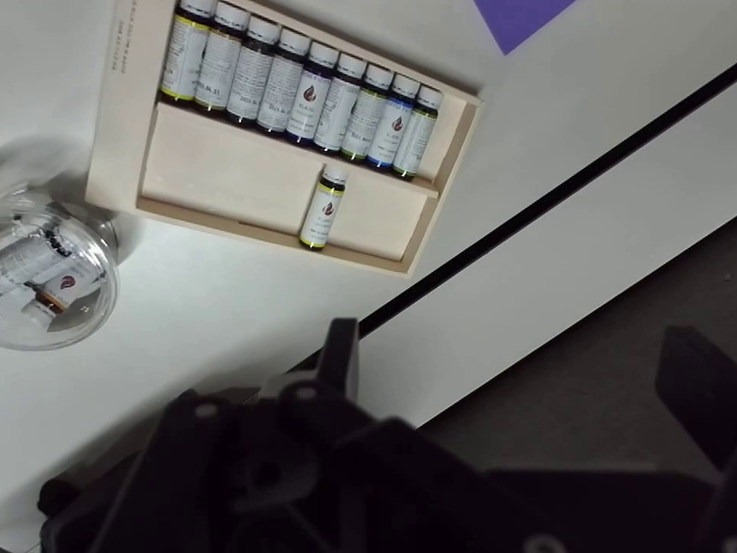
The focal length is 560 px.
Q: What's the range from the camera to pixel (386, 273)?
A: 54.0 centimetres
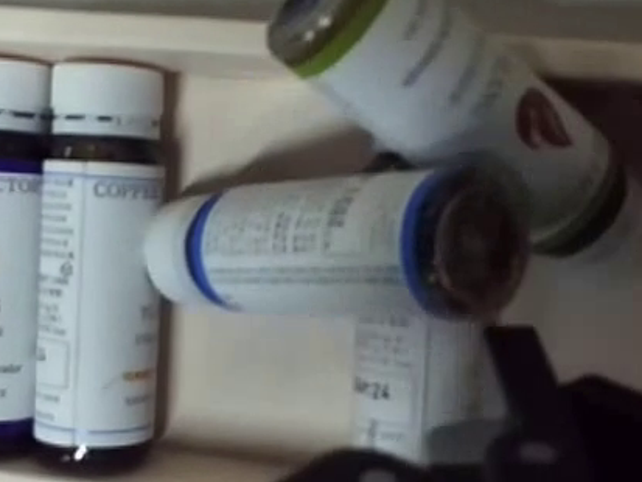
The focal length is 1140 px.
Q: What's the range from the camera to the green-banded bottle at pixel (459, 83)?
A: 16.5 centimetres
